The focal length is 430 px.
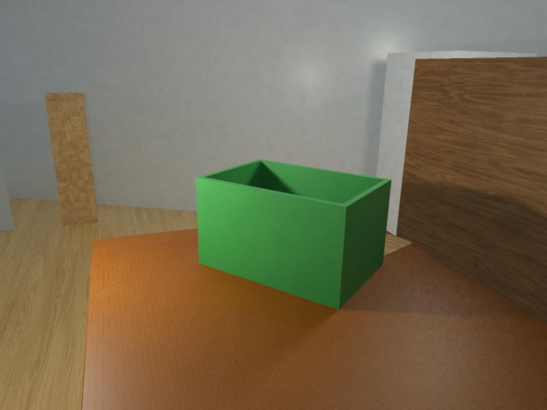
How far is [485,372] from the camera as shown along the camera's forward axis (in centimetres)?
70.6

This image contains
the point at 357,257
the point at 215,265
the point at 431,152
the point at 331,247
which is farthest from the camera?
the point at 431,152

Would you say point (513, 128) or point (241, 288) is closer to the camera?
point (241, 288)

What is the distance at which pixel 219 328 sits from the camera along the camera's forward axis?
0.813 metres

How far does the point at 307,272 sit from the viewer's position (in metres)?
0.902

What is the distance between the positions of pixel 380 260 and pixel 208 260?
1.380 ft

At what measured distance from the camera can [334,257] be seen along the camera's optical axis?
85.7cm

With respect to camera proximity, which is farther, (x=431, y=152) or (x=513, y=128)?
(x=431, y=152)

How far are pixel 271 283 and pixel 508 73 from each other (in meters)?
0.792

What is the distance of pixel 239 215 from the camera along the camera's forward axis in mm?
965

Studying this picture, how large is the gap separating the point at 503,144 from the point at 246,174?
67.4 cm

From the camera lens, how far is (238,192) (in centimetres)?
94.9

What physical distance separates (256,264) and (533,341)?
0.558 metres

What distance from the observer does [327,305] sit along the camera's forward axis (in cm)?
89.4

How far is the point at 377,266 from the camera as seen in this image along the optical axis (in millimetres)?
1051

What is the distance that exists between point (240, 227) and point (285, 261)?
130 mm

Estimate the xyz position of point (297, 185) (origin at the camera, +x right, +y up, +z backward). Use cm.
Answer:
(6.5, 5.2, -115.4)

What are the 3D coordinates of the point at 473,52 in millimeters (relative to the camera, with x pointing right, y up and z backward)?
(1063, 812, -2301)

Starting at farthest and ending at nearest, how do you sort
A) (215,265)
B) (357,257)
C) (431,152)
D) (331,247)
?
(431,152), (215,265), (357,257), (331,247)

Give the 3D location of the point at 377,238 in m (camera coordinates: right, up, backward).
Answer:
(0.241, -0.077, -1.009)

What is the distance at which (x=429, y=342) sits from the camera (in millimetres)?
781

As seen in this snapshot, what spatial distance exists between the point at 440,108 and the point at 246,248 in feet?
2.546
